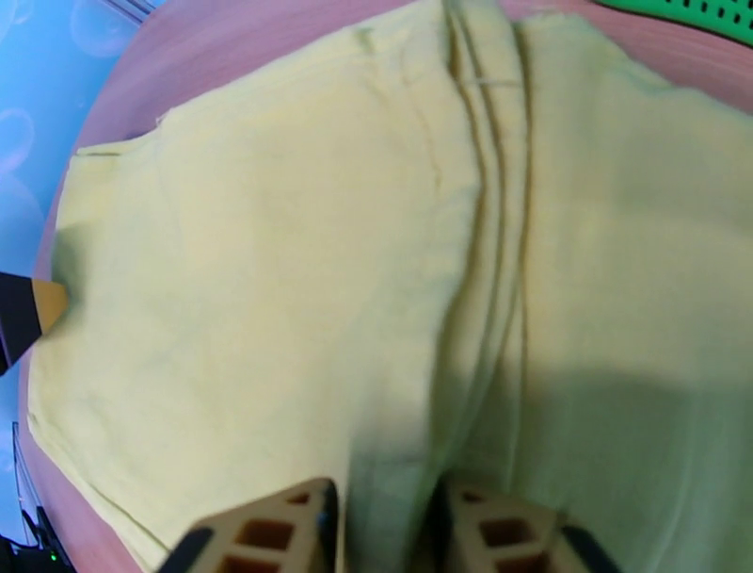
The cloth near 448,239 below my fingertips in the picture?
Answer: No.
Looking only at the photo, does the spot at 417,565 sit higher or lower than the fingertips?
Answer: Lower.
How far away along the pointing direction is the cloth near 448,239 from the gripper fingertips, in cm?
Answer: 4.4 centimetres.
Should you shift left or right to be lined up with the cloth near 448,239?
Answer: Right.
